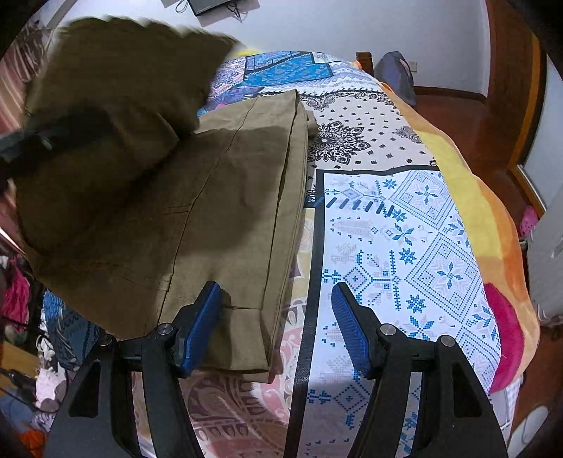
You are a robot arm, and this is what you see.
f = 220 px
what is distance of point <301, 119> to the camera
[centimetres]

21.9 centimetres

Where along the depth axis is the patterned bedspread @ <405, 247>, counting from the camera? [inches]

5.4 inches

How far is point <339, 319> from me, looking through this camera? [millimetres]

99 millimetres

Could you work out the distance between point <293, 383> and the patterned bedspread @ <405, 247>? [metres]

0.117 metres

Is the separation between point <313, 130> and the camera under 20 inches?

yes

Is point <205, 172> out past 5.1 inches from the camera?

yes

